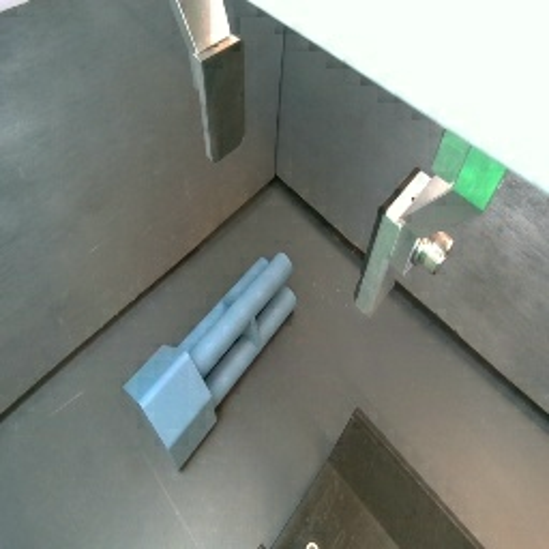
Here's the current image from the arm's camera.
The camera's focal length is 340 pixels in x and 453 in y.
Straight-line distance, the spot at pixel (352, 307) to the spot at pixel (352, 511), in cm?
14
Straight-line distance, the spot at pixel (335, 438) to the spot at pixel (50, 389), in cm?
25
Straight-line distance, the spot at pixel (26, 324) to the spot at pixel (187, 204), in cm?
16
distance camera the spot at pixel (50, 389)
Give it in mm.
294
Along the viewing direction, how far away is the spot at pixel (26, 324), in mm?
284
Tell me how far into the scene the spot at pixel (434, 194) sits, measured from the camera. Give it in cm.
10
